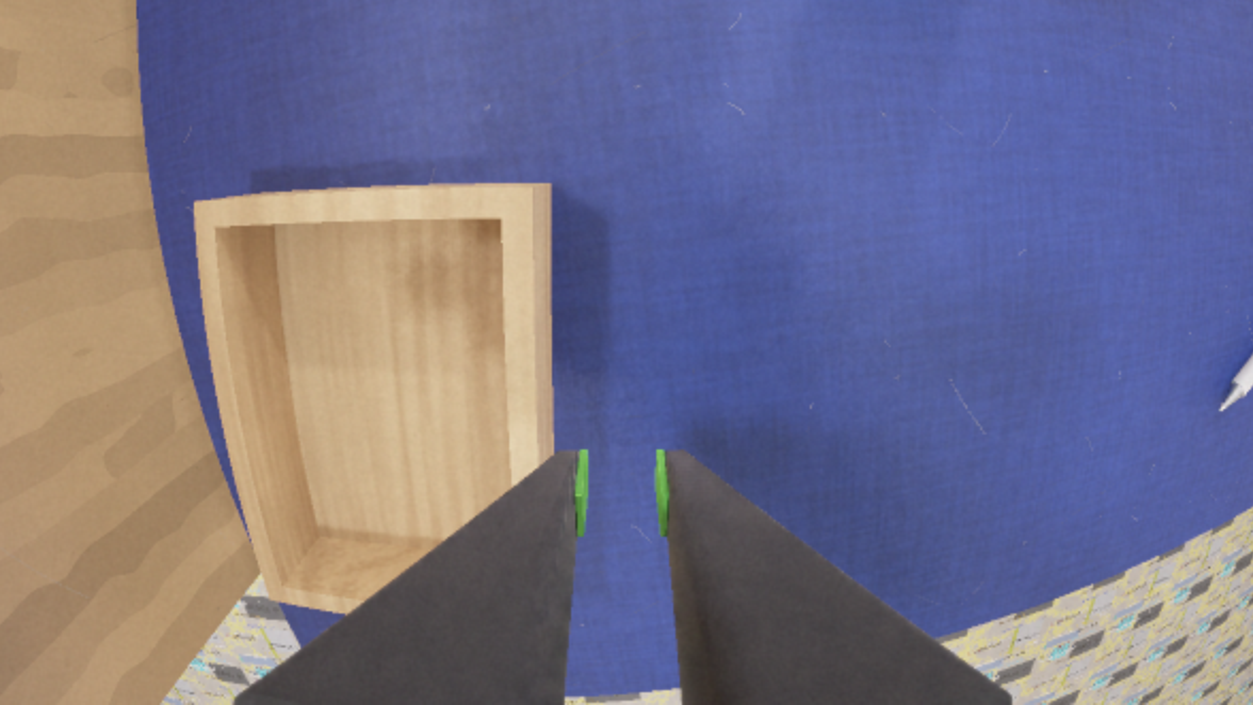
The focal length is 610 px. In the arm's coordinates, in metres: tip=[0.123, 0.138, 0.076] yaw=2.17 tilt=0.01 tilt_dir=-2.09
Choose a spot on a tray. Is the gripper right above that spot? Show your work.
Tray: pixel (376, 369)
Spot straight below the gripper: (622, 370)
Gap right in the image: about -0.076 m
Gap up in the image: about 0.000 m
Image right, in the arm's axes = (cos(yaw), sin(yaw)) = (cos(2.17), sin(2.17)) = (-0.564, 0.826)
Image up, in the arm's axes = (-sin(yaw), cos(yaw)) = (-0.826, -0.564)
Move = gap right * image right + gap up * image up = -0.076 * (-0.564, 0.826) + 0.000 * (-0.826, -0.564) = (0.043, -0.063) m
New position = tip + move = (0.123, 0.138) + (0.043, -0.063) = (0.166, 0.075) m
Length of the move = sqrt(0.043^2 + (-0.063)^2) = 0.076 m
Lined up (within 0.02 m)? 0.076 >= 0.02, so no
